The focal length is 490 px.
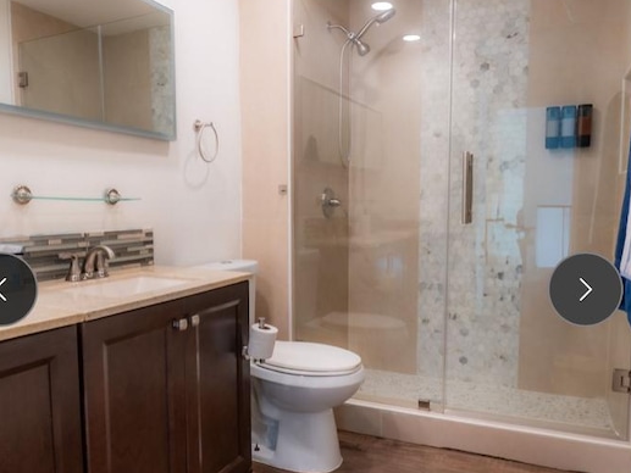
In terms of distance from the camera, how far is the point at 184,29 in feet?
6.83

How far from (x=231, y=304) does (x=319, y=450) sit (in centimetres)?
80

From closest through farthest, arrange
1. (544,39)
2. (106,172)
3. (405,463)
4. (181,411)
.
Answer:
(181,411), (106,172), (405,463), (544,39)

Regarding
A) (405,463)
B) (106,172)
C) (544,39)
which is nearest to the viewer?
(106,172)

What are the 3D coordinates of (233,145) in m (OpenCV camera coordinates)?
(-0.41, -0.45, 2.45)

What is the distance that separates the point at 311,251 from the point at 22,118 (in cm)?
154

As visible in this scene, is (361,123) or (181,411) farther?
(361,123)

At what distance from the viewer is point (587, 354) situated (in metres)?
2.57

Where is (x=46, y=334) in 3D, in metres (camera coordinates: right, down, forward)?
(-0.57, 0.21, 1.01)

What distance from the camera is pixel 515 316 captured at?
109 inches

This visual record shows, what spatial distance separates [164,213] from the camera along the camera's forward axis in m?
2.01

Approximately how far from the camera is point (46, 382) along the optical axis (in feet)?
3.35

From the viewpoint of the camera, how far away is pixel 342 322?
2966 mm

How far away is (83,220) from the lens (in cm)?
165

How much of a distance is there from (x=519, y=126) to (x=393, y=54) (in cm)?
81

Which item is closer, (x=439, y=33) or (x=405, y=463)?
(x=405, y=463)

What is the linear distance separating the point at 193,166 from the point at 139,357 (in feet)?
3.65

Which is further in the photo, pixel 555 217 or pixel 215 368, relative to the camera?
pixel 555 217

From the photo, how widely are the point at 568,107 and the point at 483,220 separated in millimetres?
692

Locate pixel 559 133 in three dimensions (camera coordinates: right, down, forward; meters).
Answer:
(1.26, -0.53, 2.62)

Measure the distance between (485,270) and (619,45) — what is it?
1.24 meters

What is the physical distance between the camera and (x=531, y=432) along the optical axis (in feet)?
6.95

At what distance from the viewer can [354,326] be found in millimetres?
3018
